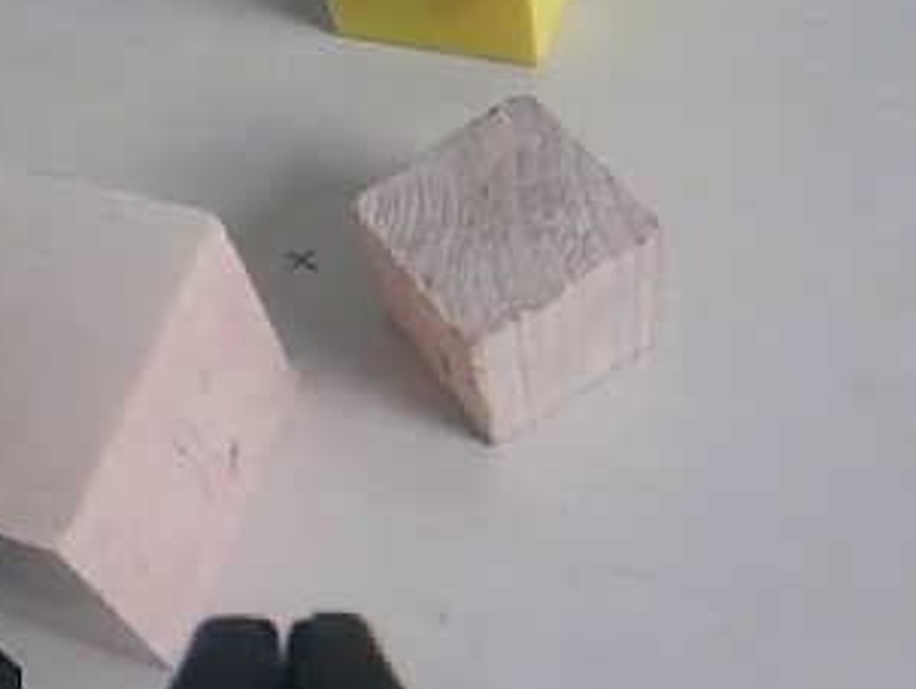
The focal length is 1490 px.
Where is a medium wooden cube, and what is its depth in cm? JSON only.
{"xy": [517, 256], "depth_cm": 32.0}
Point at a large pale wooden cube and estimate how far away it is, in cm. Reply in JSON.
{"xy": [77, 383], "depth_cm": 29.4}
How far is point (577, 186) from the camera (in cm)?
32.5
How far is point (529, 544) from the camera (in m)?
0.340
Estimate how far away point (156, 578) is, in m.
0.321
